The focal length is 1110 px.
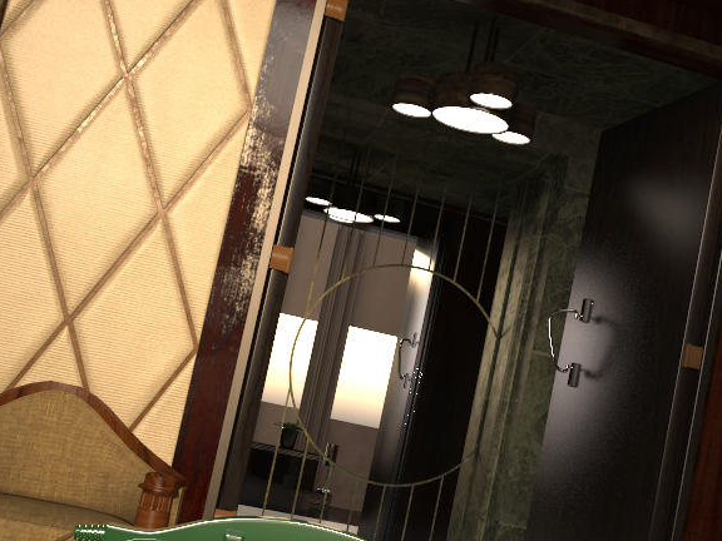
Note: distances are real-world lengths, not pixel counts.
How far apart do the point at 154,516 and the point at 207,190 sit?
88 centimetres

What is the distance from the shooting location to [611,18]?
304cm

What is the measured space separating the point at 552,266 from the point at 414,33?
113 centimetres

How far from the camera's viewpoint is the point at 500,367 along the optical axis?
4664 mm

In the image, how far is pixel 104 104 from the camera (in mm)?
2629

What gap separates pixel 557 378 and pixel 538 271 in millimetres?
917

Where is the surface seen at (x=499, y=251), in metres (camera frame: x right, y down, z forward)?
(0.60, -0.08, 4.82)

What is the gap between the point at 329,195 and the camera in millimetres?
4691

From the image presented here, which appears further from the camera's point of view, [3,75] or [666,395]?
[666,395]

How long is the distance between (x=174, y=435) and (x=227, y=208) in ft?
1.80

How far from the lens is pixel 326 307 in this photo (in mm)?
4636

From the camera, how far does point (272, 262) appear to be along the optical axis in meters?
2.83

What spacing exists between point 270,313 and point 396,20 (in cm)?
154

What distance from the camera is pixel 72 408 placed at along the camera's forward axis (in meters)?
2.42

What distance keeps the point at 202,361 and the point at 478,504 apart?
2120mm

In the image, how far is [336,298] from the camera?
465cm

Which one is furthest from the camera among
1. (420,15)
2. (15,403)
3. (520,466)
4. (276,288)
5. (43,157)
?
(520,466)

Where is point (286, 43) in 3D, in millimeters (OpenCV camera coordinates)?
(-189, -578, 2870)

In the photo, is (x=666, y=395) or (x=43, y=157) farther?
(x=666, y=395)

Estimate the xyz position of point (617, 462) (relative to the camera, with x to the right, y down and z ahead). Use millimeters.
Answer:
(757, 568, 3238)

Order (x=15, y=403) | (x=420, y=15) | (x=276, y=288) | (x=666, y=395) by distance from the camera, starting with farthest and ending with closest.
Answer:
(x=420, y=15) → (x=666, y=395) → (x=276, y=288) → (x=15, y=403)

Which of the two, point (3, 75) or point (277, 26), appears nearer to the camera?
point (3, 75)

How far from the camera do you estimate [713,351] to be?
10.0ft
